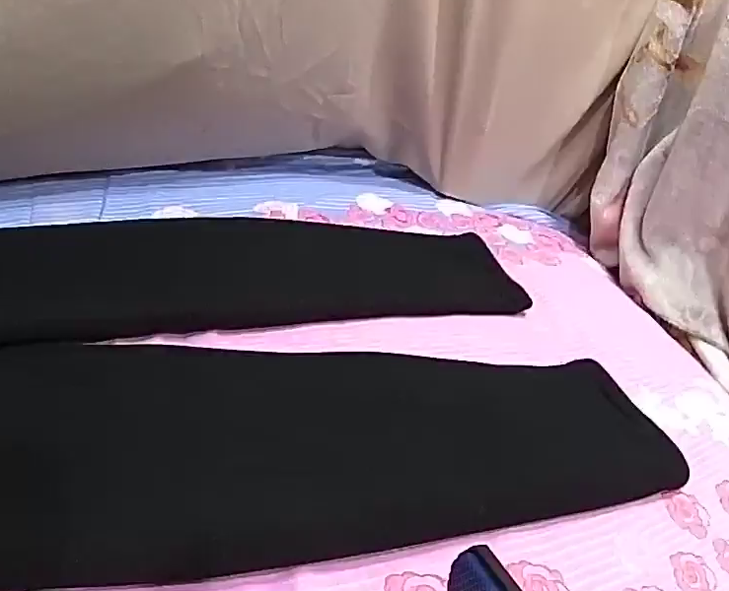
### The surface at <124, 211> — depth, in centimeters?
50.9cm.

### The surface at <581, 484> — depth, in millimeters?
307mm.

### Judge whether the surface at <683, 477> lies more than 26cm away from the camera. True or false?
True.

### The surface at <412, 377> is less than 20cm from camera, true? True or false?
False.

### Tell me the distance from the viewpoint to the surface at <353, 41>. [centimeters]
53.1cm.

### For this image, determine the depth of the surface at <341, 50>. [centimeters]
53.0cm.

